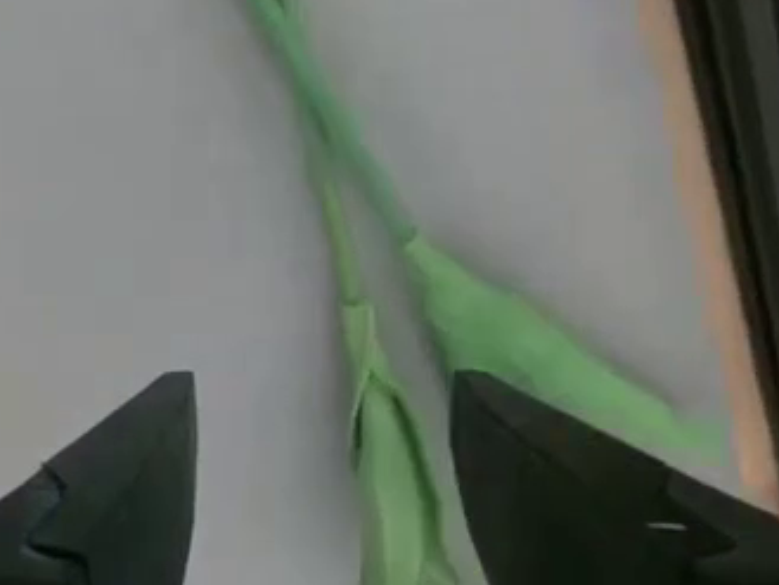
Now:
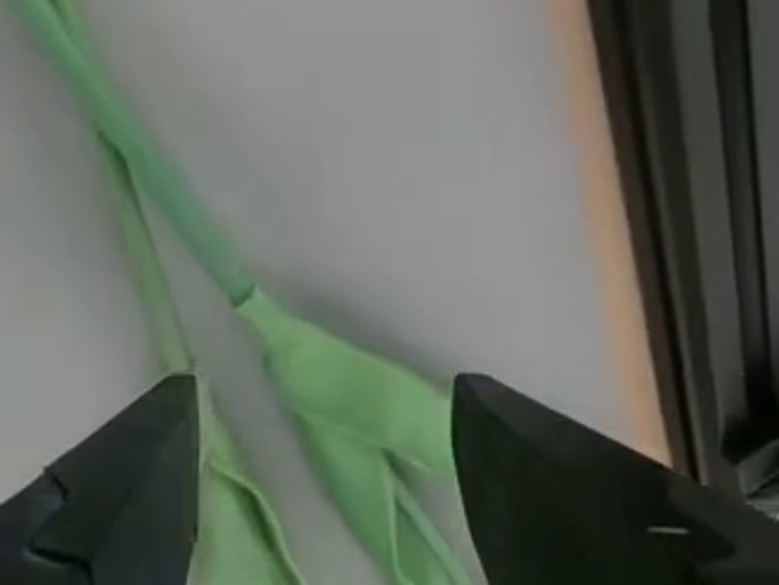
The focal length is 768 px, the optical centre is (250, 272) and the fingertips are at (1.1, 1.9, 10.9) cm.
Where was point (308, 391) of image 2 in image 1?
[449, 325]
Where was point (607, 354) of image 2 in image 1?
[702, 308]
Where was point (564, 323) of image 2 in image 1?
[665, 278]
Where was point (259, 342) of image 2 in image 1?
[415, 277]
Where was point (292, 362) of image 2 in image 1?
[437, 298]
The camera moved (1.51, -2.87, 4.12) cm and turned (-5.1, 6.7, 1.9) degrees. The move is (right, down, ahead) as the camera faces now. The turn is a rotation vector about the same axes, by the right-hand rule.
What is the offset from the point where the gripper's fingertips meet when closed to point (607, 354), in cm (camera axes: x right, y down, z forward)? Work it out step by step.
In image 1: (702, 308)
Lens distortion: small
With the camera's turn undone = (702, 308) rotated by (5.1, -6.7, -1.9) degrees = (588, 227)
Parallax in y = 227 − 354 = -127 px
Pixels from centre = 227 − 272 = -45 px
Depth = (focal length × move down − pixels from centre × move ahead) ÷ parallax = (768 × (-2.87) − (-45) × 4.12) ÷ (-127) = (-2204.16 − (-185.4)) ÷ (-127) = -2018.76 ÷ (-127) = 15.9 cm
Right of the camera = (x − centre x) × depth ÷ focal length = (607 − 250) × 15.9 ÷ 768 = 7.4 cm
Down from the camera = (y − centre y) × depth ÷ focal length = (354 − 272) × 15.9 ÷ 768 = 1.7 cm
Offset = (right, down, depth) − fingertips = (7.4, 1.7, 15.9) − (1.1, 1.9, 10.9) = (6.3, -0.2, 5.0) cm
Would closing now pinch that exact spot? no
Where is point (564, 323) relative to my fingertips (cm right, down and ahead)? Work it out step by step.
In image 1: (665, 278)
Lens distortion: small
With the camera's turn undone = (665, 278) rotated by (5.1, -6.7, -1.9) degrees = (556, 199)
Parallax in y = 199 − 323 = -124 px
Pixels from centre = 199 − 272 = -73 px
Depth = (focal length × move down − pixels from centre × move ahead) ÷ parallax = (768 × (-2.87) − (-73) × 4.12) ÷ (-124) = (-2204.16 − (-300.76)) ÷ (-124) = -1903.4 ÷ (-124) = 15.4 cm
Right of the camera = (x − centre x) × depth ÷ focal length = (564 − 250) × 15.4 ÷ 768 = 6.3 cm
Down from the camera = (y − centre y) × depth ÷ focal length = (323 − 272) × 15.4 ÷ 768 = 1.0 cm
Offset = (right, down, depth) − fingertips = (6.3, 1.0, 15.4) − (1.1, 1.9, 10.9) = (5.2, -0.9, 4.5) cm
Would closing now pinch that exact spot? no
